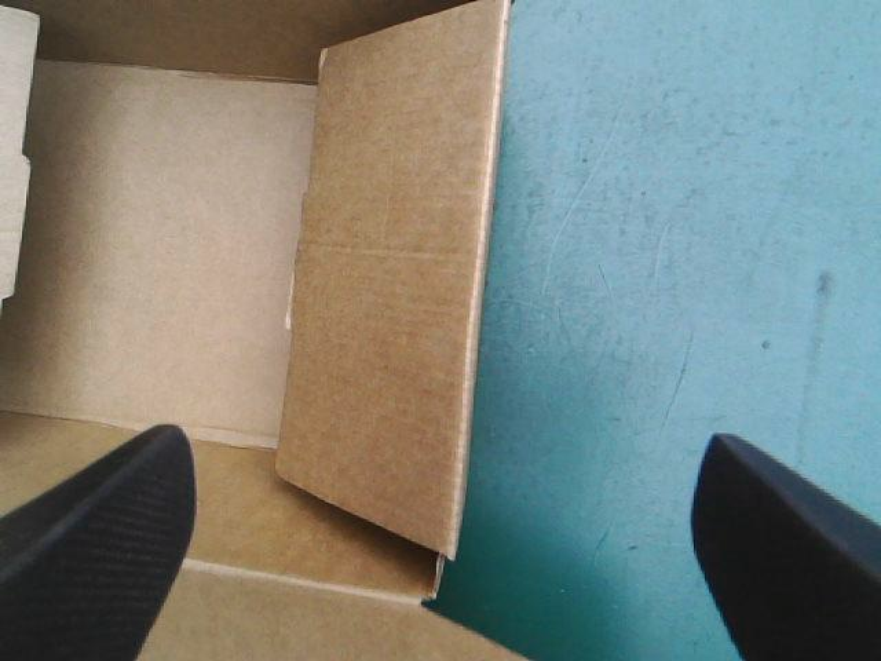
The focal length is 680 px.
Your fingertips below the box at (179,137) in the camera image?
yes
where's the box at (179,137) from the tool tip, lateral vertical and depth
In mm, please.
131 mm left / 28 mm up / 245 mm forward
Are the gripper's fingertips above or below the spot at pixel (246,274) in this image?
below
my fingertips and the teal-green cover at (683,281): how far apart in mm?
223 mm
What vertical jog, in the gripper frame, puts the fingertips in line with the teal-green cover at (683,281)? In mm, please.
30 mm down
